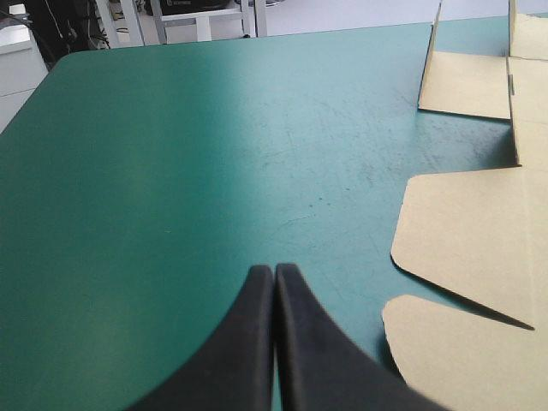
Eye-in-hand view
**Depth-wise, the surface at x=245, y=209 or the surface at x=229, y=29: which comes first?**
The closer one is the surface at x=245, y=209.

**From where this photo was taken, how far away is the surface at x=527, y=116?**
It's 486 millimetres away.

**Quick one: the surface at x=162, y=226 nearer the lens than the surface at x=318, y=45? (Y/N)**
Y

